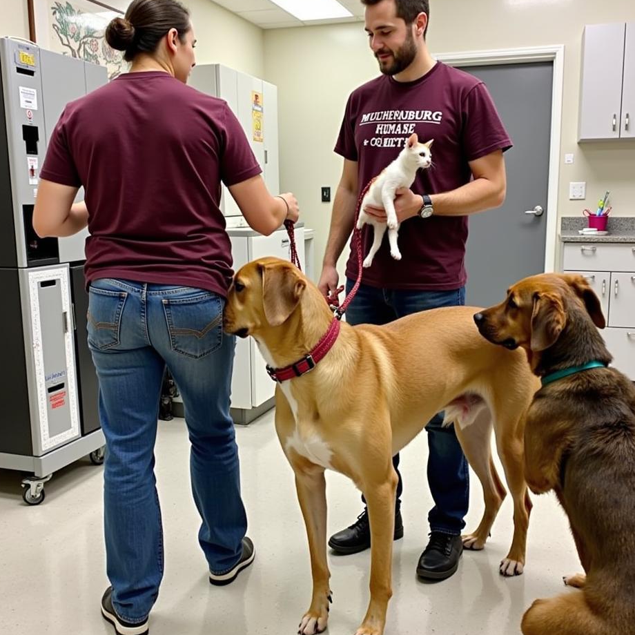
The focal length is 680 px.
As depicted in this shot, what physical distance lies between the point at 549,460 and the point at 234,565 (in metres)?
1.09

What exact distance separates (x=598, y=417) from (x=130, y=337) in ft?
4.04

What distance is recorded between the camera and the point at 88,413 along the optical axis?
124 inches

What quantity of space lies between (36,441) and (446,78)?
2.15 m

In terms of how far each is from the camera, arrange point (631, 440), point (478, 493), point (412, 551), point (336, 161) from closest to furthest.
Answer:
point (631, 440) < point (412, 551) < point (478, 493) < point (336, 161)

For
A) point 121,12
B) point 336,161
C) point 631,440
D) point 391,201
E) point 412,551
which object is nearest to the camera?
point 631,440

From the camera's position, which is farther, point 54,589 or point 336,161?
point 336,161

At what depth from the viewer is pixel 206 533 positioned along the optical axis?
2195mm

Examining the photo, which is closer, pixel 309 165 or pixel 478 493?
pixel 478 493

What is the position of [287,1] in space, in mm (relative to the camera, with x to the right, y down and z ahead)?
(-246, -2599, 5642)

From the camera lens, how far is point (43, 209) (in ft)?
5.95

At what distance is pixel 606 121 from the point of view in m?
4.47

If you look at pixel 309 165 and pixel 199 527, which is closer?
pixel 199 527

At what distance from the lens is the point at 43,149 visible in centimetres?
286

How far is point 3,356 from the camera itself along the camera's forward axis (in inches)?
113

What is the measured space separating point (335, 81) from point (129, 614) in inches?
215

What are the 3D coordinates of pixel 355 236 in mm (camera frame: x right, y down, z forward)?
(126, -267, 2255)

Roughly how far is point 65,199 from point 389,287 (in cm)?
102

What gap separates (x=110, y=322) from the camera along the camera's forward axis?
179 cm

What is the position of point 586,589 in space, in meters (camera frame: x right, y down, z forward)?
(0.65, 0.66, 1.65)

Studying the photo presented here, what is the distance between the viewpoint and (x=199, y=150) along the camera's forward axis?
175cm

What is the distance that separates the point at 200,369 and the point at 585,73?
3.72 m

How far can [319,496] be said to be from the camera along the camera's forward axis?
199cm
